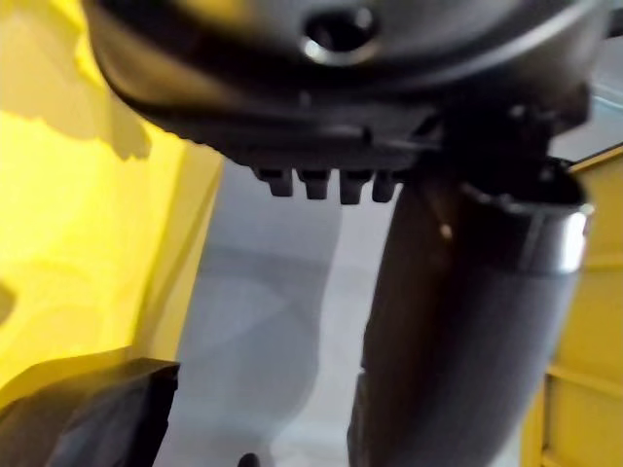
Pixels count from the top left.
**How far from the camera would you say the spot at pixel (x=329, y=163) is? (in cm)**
6.4 centimetres

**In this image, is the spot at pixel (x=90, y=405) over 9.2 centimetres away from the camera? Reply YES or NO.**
YES

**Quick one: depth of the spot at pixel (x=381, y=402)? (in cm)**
6.9 centimetres

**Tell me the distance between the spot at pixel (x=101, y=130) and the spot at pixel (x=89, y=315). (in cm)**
12.5 centimetres

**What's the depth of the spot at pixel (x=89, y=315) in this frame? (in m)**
0.204 metres

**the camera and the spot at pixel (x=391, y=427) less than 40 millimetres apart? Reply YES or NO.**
NO

